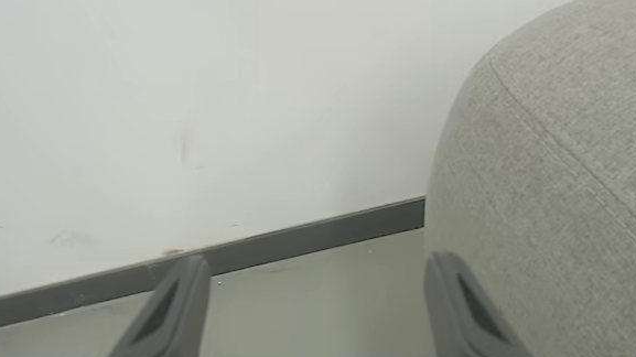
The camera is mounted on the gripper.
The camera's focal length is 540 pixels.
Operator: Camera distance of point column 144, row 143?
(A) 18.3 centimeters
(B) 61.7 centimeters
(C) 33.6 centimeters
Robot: B
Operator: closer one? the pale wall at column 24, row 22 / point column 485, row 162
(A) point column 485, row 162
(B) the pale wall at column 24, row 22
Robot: A
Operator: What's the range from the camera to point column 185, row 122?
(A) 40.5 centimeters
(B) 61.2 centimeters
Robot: B
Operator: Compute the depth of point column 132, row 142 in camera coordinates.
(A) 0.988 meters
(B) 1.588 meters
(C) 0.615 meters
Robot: C
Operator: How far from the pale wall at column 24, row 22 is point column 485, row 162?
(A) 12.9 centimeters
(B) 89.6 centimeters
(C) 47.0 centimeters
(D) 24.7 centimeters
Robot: C
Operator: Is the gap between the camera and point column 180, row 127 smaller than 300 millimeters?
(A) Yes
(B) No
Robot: B
